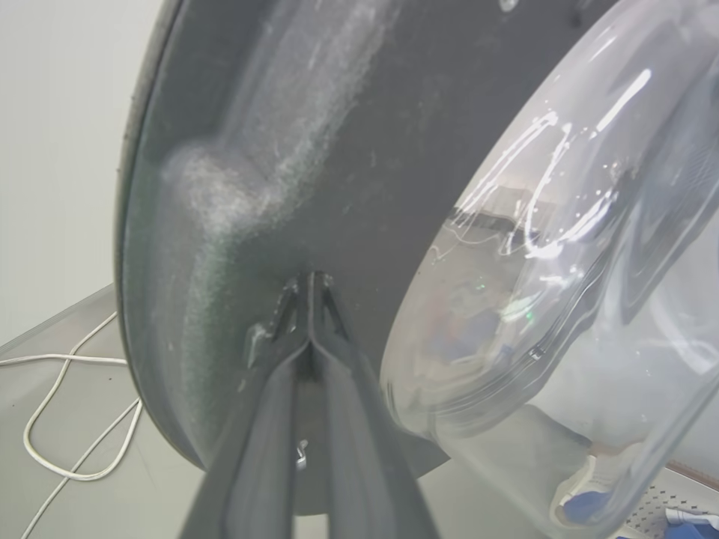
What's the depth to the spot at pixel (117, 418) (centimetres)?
62.7cm.
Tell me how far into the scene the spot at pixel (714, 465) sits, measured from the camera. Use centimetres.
Looks like 49.9cm.
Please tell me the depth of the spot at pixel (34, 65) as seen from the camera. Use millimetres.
About 483mm.
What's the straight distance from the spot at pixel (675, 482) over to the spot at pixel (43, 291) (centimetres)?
The distance is about 107.2cm.
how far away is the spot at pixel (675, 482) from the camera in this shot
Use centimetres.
Roughly 48.2cm from the viewpoint.
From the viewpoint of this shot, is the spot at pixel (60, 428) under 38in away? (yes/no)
Yes.
